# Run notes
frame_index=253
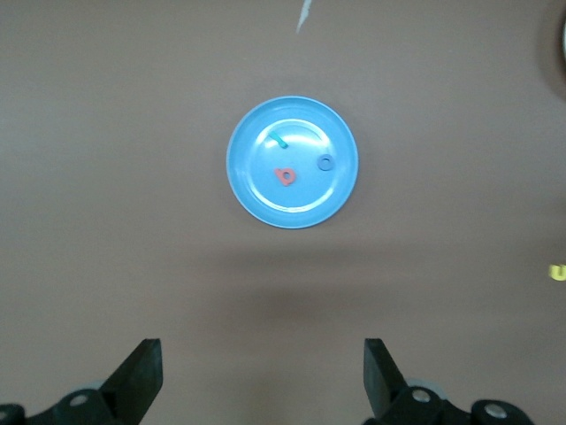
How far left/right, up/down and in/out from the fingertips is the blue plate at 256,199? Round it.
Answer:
Go 4 cm to the left, 6 cm up and 38 cm forward.
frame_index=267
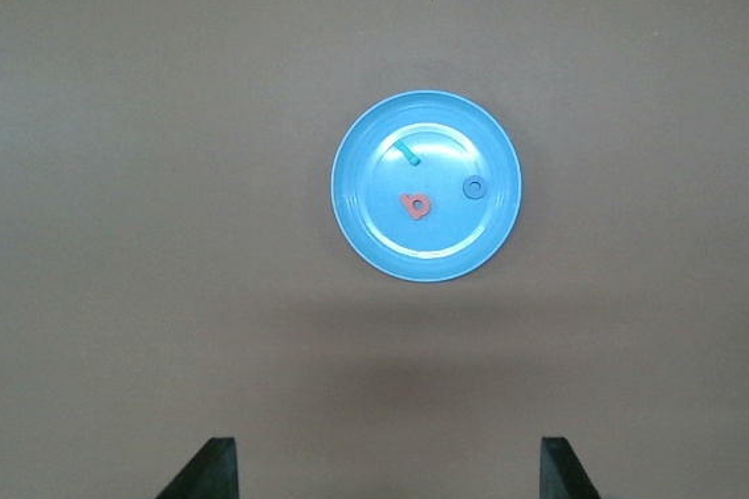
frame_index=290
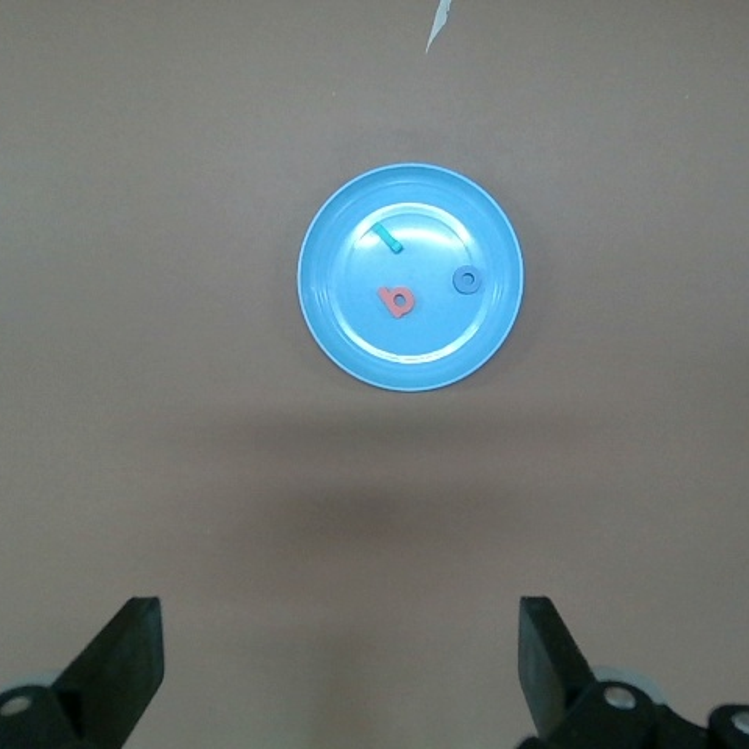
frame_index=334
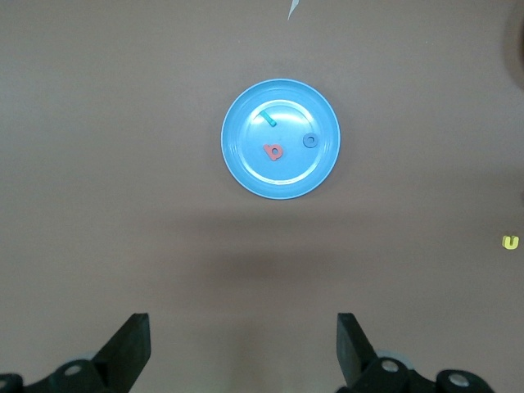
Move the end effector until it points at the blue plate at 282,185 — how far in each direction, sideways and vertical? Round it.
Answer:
Approximately 4 cm to the right and 5 cm up.
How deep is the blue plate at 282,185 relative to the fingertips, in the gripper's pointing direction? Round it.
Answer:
40 cm or so.
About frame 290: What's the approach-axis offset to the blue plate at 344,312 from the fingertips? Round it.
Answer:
Something like 40 cm.
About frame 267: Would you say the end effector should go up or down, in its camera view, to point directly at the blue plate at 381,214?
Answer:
Up from the camera's view.
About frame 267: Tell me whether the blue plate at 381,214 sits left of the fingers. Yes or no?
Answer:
yes
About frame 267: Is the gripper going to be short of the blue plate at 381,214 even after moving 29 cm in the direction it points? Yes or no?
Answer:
yes
